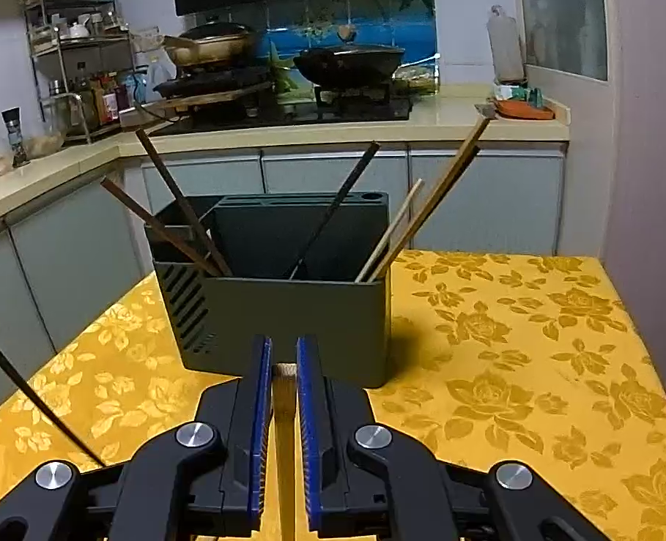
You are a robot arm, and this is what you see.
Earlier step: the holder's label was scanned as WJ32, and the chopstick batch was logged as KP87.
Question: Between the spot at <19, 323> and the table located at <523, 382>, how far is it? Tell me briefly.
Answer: Just about 98.8 cm.

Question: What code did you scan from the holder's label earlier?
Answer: The holder's label was scanned as WJ32.

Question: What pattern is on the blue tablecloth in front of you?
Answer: The tablecloth is yellow, with a floral pattern.

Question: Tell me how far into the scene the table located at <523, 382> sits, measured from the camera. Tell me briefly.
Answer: 39.4 cm from the camera.

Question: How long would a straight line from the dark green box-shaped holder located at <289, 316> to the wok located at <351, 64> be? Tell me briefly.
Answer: Somewhere around 91.1 cm.

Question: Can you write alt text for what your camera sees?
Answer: A robot gripper holds a thin stick in front of a dark holder with chopsticks on a yellow floral tablecloth in a kitchen.

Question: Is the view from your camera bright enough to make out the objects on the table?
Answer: Yes, it's lit well enough.

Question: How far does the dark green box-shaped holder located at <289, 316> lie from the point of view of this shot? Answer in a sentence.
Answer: That's 38.6 cm.

